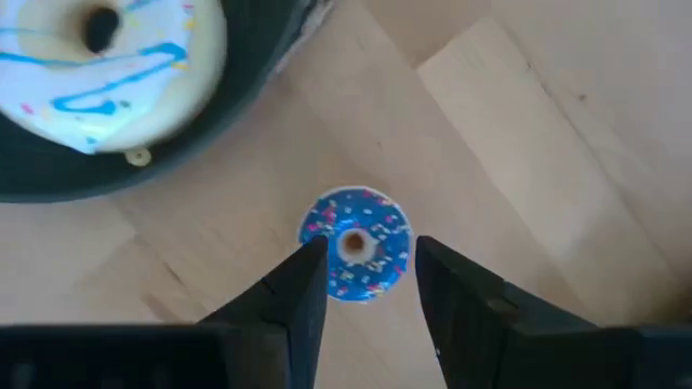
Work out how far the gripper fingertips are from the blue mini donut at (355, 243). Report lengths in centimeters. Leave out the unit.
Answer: 3.8
